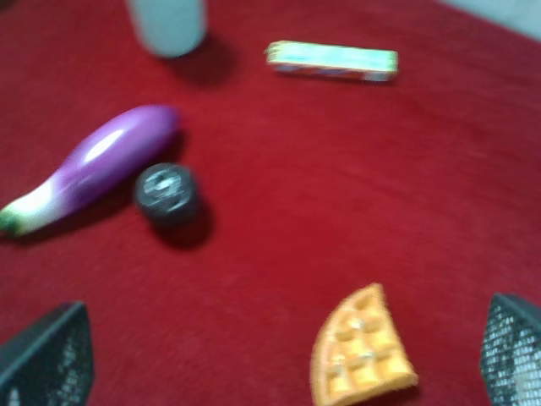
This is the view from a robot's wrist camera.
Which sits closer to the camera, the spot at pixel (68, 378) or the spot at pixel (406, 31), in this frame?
spot at pixel (68, 378)
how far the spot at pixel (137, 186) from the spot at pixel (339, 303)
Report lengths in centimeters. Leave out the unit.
20.7
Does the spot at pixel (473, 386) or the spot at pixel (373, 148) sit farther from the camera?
spot at pixel (373, 148)
